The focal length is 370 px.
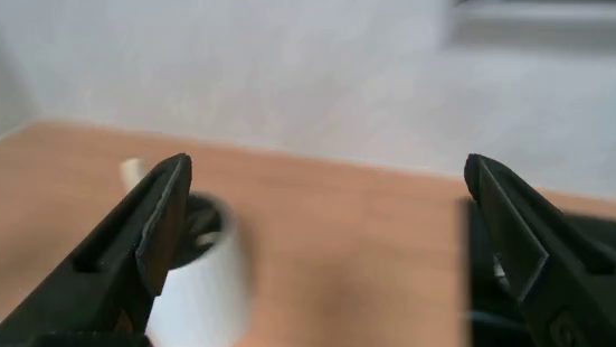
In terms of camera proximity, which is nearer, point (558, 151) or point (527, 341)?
point (527, 341)

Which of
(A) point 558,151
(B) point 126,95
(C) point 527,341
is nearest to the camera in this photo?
(C) point 527,341

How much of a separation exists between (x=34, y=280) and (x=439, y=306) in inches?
29.33

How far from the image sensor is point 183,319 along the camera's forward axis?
0.443 meters

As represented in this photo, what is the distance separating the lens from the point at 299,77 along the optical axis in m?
0.829

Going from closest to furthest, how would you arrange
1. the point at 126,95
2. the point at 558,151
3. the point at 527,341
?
the point at 527,341, the point at 558,151, the point at 126,95

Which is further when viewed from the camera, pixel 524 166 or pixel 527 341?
pixel 524 166

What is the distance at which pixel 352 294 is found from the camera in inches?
24.98

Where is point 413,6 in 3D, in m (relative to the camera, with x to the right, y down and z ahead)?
(0.197, -0.314, 0.687)

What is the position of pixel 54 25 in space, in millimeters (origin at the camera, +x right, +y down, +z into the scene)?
(-665, -388, 945)

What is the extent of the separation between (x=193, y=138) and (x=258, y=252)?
0.446 meters

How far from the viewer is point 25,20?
967mm

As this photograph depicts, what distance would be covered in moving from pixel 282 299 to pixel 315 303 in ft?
0.193

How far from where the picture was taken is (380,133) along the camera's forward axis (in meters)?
0.849

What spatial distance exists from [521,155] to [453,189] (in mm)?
158

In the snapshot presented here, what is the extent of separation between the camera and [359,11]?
2.360 ft

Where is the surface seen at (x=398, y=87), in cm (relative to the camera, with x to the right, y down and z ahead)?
(19.2, -18.1, 77.9)

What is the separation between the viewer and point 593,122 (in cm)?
71.4

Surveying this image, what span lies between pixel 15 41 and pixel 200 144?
0.601 m

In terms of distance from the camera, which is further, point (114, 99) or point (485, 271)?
point (114, 99)

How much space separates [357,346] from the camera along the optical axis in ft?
1.819

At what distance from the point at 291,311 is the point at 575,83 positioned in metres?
0.666

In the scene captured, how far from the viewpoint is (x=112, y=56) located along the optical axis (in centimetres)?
94.6
